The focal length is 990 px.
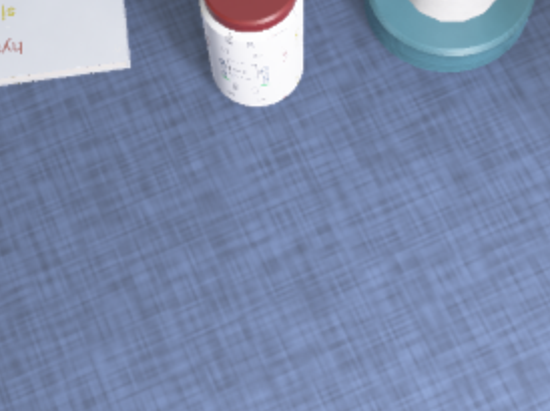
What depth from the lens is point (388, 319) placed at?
76.8 cm

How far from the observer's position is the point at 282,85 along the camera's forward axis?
0.81 meters

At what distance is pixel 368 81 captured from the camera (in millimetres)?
842

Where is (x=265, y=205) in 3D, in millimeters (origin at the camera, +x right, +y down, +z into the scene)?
(-7, 0, 805)

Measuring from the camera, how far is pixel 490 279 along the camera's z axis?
0.78 meters

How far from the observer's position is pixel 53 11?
2.823ft

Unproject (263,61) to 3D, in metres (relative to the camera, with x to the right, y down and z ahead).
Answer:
(-0.009, -0.110, 0.761)

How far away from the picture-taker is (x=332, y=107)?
0.83 m

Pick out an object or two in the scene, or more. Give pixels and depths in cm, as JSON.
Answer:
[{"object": "jar", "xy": [253, 23], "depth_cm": 71.6}]

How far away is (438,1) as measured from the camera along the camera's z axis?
79.7cm

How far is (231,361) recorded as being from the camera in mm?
759
